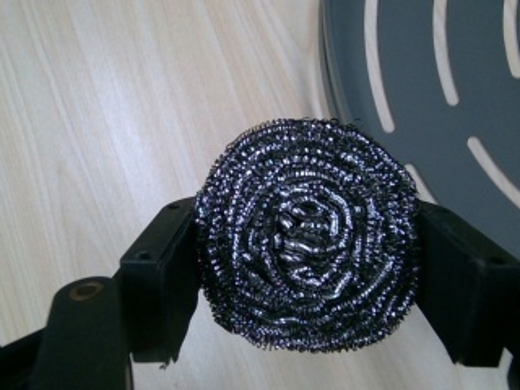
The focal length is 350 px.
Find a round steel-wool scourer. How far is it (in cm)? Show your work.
Pixel: (307, 203)
Opposite edges: (307, 121), (307, 350)
Size in the image = 350 − 121 = 229 px
Physical size ≈ 5.2 cm
Distance from the camera = focal length × physical size ÷ size in the image = 350 × 5.2 ÷ 229 = 7.9 cm
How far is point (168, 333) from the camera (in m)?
0.068
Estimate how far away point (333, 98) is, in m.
0.207
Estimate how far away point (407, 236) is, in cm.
7.8
